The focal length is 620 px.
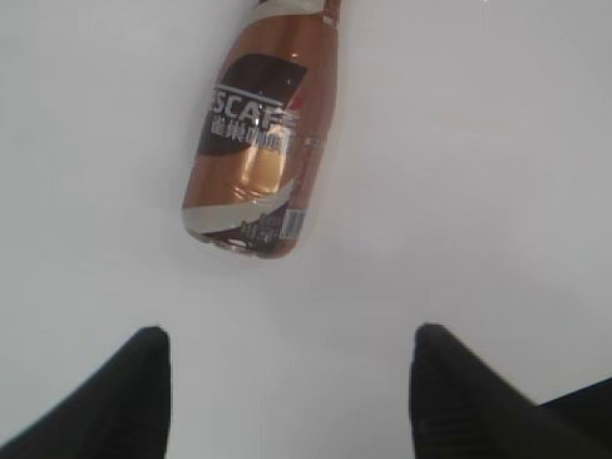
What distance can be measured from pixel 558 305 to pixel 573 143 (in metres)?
0.089

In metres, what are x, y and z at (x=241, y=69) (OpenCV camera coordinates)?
(-0.028, -0.069, 0.263)

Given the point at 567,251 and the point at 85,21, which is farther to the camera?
the point at 567,251

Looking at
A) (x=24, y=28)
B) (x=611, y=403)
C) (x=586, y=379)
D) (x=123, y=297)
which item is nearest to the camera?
(x=24, y=28)

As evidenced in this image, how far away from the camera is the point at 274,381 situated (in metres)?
0.347

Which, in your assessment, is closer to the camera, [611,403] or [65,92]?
[65,92]

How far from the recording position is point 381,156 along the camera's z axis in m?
0.326

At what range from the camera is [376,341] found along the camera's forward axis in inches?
13.64

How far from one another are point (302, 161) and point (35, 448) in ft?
0.674

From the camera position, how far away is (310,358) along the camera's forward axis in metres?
0.345

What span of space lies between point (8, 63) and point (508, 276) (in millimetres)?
284

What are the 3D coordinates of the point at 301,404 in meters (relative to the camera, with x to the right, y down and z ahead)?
(-0.003, 0.098, 0.351)

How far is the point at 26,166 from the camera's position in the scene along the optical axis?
1.027 feet

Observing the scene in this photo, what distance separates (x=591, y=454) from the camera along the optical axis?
7.9 centimetres

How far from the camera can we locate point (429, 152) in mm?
328

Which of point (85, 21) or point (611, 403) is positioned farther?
point (611, 403)

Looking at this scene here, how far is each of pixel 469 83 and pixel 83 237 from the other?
217 millimetres

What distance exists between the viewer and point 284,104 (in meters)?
0.261

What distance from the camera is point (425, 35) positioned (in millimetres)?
316

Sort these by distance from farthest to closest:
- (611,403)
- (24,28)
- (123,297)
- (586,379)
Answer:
(611,403)
(586,379)
(123,297)
(24,28)

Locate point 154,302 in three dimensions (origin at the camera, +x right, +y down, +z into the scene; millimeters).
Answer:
(-82, 40, 332)

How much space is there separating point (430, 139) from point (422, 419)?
0.760ft

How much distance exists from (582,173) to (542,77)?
5.6 centimetres
